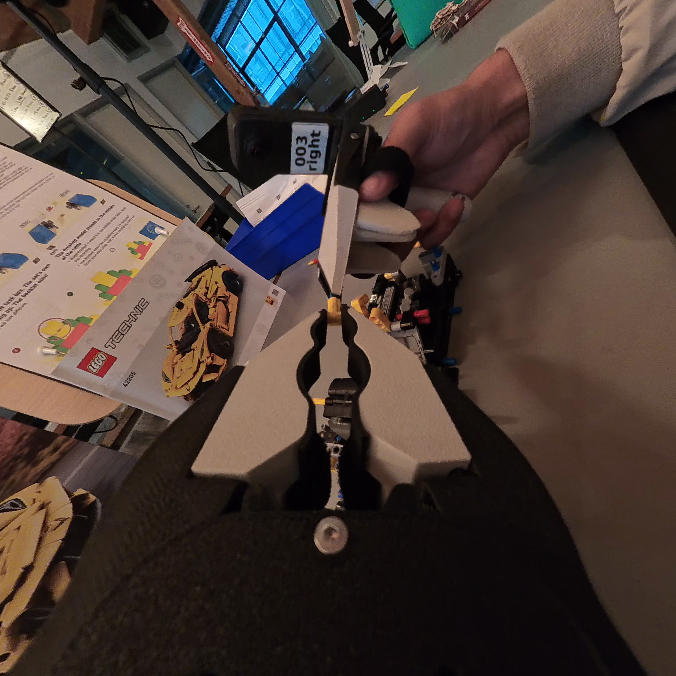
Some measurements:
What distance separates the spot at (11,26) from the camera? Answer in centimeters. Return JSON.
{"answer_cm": 303.1}
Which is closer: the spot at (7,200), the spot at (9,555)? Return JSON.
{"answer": "spot at (9,555)"}
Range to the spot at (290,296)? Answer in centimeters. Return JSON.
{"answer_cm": 49.0}
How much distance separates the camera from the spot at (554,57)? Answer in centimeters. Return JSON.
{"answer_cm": 19.2}
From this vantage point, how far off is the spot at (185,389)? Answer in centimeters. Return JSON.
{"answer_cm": 36.2}
